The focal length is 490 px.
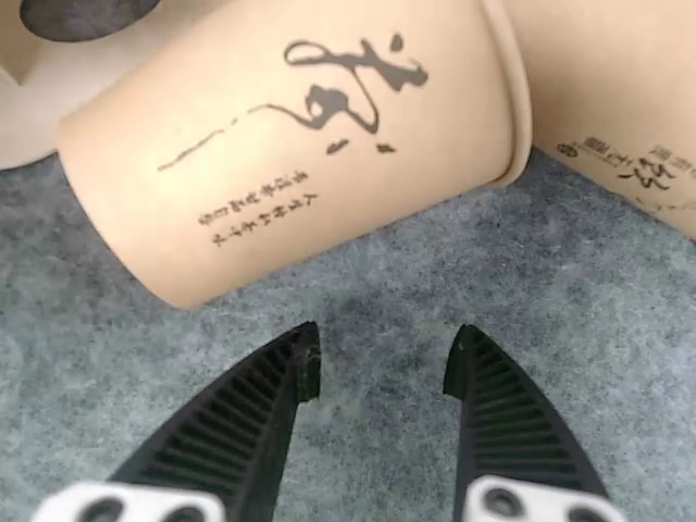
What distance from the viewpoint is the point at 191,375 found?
14.3cm

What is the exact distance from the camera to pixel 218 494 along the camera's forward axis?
0.252 ft

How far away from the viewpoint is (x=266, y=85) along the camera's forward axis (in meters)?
0.091

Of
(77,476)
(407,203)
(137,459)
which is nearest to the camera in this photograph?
(137,459)

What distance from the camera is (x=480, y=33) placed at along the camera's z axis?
88mm

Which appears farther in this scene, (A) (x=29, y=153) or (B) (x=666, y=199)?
(A) (x=29, y=153)

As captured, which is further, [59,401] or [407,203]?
[59,401]

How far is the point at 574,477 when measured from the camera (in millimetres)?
79

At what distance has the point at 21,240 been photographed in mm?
148

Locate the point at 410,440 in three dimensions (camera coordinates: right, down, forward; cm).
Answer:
(1.9, 5.3, 14.2)

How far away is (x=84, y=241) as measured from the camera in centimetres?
14.9

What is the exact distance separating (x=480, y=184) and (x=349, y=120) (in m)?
0.041

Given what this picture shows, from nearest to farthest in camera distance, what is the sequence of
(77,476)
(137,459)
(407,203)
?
(137,459)
(407,203)
(77,476)

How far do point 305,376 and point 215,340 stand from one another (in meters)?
0.045

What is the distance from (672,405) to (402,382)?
0.082 meters

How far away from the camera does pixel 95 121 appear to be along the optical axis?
0.098 meters

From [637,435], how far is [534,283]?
53 mm

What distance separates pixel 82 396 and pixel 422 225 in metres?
0.111

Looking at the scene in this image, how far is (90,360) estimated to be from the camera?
0.143 meters

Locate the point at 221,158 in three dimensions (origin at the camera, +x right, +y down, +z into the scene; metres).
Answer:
(-0.023, -0.018, 0.093)

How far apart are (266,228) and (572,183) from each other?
10.8 cm

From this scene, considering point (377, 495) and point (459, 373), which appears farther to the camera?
point (377, 495)

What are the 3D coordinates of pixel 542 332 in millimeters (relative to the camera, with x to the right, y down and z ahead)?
(60, 23, 150)
